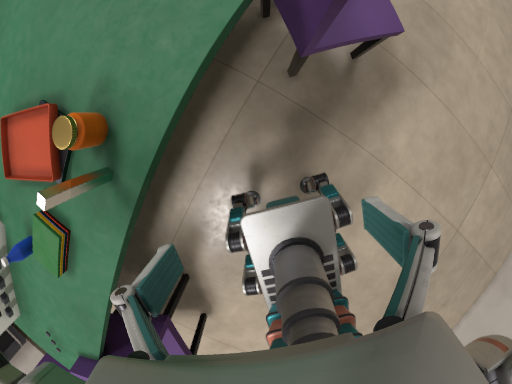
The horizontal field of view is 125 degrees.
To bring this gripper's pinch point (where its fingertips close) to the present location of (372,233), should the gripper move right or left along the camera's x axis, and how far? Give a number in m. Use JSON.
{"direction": "right", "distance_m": 0.071}

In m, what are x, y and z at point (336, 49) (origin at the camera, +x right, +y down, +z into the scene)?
(0.441, -0.780, 1.072)

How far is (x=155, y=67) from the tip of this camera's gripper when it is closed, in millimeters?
447

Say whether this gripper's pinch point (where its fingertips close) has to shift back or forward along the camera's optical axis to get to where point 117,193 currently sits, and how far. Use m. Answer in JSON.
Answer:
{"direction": "forward", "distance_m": 0.329}

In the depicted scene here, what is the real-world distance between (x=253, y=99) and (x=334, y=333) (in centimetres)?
110.3

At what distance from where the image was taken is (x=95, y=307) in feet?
2.03

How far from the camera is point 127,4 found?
0.37 m

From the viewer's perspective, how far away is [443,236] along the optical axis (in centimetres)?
135.4

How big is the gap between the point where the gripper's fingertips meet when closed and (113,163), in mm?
471

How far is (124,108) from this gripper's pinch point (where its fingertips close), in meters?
0.46

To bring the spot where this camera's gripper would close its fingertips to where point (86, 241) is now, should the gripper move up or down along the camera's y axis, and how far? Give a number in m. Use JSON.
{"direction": "down", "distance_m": 0.108}

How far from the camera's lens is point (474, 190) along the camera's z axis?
1.25 metres

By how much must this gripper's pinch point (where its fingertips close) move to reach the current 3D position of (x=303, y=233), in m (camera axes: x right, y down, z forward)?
(0.149, 0.104, 0.593)

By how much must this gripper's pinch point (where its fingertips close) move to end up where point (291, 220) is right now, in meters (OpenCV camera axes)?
(0.106, 0.059, 0.582)

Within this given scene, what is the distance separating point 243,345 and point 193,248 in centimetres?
99.9

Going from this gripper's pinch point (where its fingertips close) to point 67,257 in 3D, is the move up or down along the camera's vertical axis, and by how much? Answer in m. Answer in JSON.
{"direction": "down", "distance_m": 0.175}

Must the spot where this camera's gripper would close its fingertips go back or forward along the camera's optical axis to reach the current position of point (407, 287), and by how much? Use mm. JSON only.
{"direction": "back", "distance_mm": 100}

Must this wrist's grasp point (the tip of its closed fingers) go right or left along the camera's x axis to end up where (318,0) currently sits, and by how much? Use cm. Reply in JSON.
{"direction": "right", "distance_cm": 12.5}

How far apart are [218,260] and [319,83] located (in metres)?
1.21

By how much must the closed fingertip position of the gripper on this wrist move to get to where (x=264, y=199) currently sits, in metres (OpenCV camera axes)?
(0.039, 0.008, 1.148)
